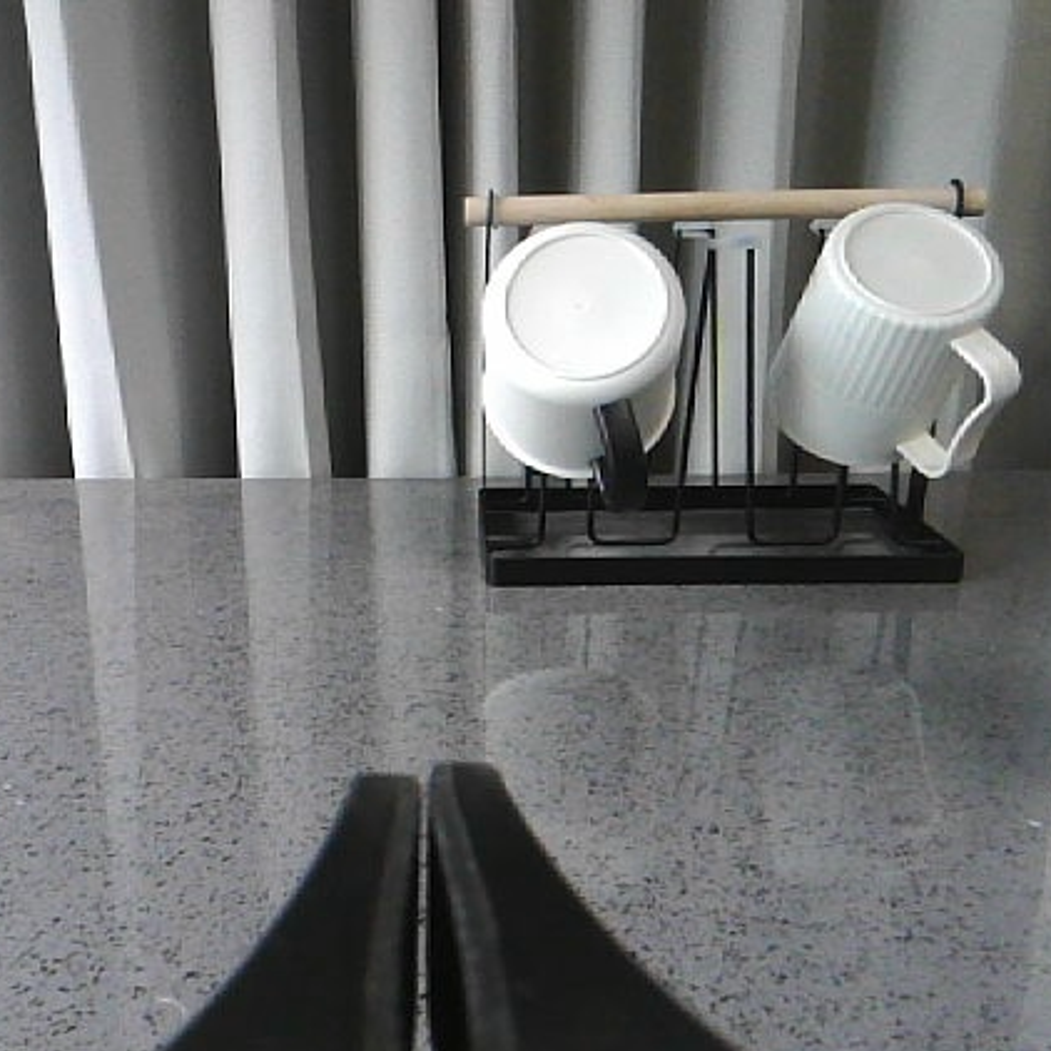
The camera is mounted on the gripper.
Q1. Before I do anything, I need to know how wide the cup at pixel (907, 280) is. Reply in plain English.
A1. Measured across, the cup at pixel (907, 280) comes to 3.8 inches.

